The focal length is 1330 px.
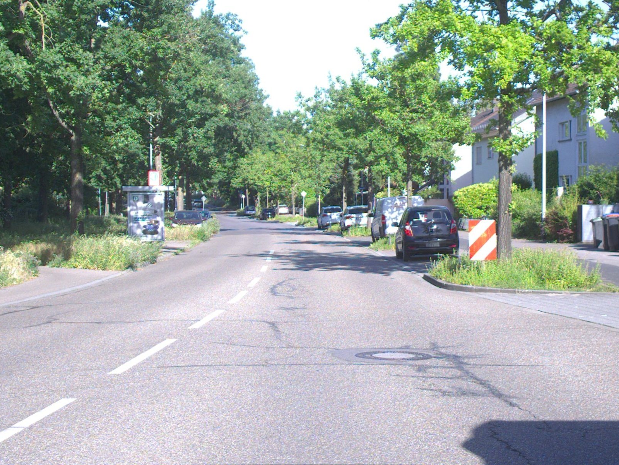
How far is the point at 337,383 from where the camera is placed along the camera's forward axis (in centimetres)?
1139

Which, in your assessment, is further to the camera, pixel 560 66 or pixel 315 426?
pixel 560 66

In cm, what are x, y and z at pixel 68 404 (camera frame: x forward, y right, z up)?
(1030, -187, -133)

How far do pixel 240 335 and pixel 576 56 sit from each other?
11.0 m

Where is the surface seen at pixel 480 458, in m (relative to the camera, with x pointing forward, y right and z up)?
(8.24, 1.06, -1.40)

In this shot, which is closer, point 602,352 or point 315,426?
point 315,426

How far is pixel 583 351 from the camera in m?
14.2

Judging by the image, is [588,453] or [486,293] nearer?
[588,453]

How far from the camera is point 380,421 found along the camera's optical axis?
9.57 m

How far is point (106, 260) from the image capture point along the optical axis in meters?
33.6

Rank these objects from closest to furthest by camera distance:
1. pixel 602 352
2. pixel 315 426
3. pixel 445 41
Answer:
pixel 315 426, pixel 602 352, pixel 445 41

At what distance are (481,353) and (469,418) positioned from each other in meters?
4.16

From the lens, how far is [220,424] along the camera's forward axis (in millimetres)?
9387

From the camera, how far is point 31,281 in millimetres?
27818

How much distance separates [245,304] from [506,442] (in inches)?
465

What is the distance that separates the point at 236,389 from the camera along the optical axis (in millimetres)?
11011

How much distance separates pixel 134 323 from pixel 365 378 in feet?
21.1

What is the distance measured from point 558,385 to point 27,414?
452 centimetres

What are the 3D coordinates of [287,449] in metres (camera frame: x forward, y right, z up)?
(8.40, -0.14, -1.36)

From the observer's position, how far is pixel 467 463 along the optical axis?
8.04 m

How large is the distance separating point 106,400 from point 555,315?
32.4 ft

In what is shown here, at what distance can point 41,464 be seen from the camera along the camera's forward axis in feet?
26.2

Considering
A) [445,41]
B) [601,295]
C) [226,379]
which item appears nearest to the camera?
[226,379]
